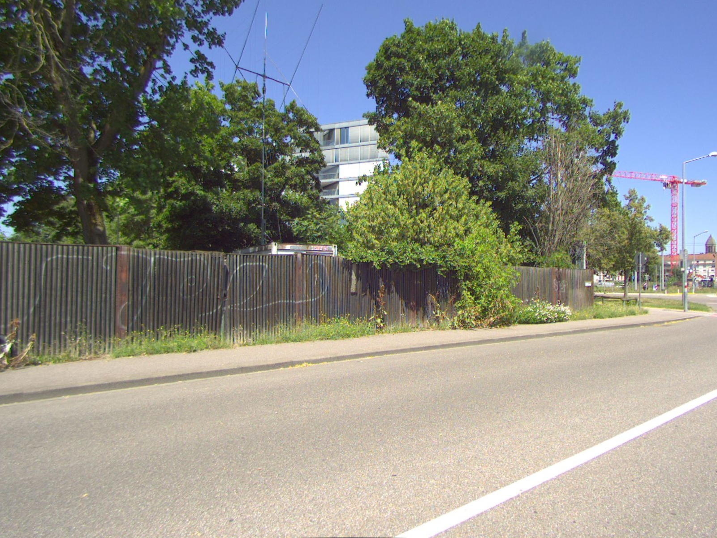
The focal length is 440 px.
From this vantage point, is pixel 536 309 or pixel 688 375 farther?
pixel 536 309

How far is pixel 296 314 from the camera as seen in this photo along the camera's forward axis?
11.0 meters

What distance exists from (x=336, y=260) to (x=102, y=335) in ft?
18.4

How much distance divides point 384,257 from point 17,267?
27.1ft

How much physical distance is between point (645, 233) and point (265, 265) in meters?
36.5

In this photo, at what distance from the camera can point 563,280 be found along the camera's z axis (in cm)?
1895

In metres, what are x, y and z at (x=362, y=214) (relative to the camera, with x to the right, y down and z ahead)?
(0.16, -2.07, 17.42)

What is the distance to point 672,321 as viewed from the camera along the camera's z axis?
17090mm

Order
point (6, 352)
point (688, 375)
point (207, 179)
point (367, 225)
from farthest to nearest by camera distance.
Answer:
point (207, 179) > point (367, 225) > point (6, 352) > point (688, 375)

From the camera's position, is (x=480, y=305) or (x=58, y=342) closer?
(x=58, y=342)

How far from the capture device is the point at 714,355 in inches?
353

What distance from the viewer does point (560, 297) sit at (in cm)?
1884

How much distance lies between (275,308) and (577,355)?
22.0 feet

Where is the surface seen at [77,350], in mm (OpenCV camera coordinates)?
(-5163, 1444, 8036)

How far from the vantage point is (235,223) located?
91.6ft

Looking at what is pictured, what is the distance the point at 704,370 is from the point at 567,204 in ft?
60.4

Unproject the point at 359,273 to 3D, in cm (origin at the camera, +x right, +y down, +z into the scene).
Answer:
(3, 11, 1219)

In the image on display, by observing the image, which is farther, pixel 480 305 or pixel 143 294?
pixel 480 305

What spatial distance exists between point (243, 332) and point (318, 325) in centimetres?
184

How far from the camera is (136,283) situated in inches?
344

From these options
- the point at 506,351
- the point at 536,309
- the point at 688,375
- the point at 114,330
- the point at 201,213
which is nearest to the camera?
the point at 688,375

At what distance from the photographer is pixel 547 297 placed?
1823 centimetres

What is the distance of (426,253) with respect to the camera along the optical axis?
44.1 ft
